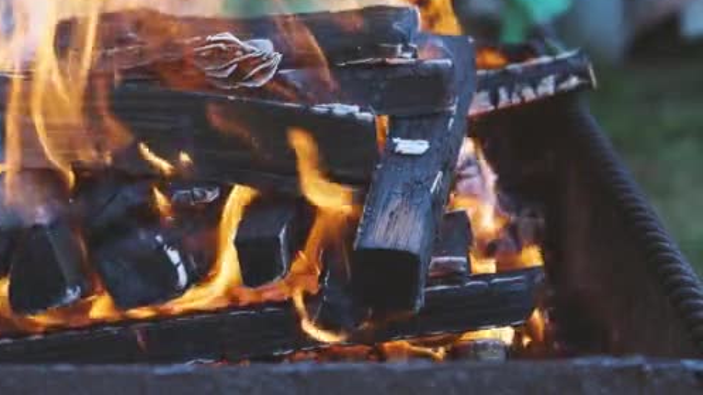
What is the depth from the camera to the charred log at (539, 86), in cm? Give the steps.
Edge pixels: (473, 96), (592, 67)
Physical size parallel to the image plane ≈ 5.9 cm
Size in pixels = √((592 − 473)² + (96 − 67)²) = 122 px
Focal length ≈ 3350 px
Depth = focal length × physical size ÷ size in pixels = 3350 × 5.9 ÷ 122 = 162.0 cm
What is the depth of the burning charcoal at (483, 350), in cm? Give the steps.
Edge pixels: (451, 350), (508, 350)
Physical size parallel to the image plane ≈ 2.4 cm
Size in pixels = 508 − 451 = 57 px
Depth = focal length × physical size ÷ size in pixels = 3350 × 2.4 ÷ 57 = 141.1 cm
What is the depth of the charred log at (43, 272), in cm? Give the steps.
Edge pixels: (55, 219), (55, 307)
Physical size parallel to the image plane ≈ 3.8 cm
Size in pixels = 307 − 219 = 88 px
Depth = focal length × physical size ÷ size in pixels = 3350 × 3.8 ÷ 88 = 144.7 cm
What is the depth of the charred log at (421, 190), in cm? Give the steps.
Edge pixels: (446, 36), (379, 311)
Physical size parallel to the image plane ≈ 12.0 cm
Size in pixels = √((446 − 379)² + (311 − 36)²) = 283 px
Depth = focal length × physical size ÷ size in pixels = 3350 × 12.0 ÷ 283 = 142.0 cm
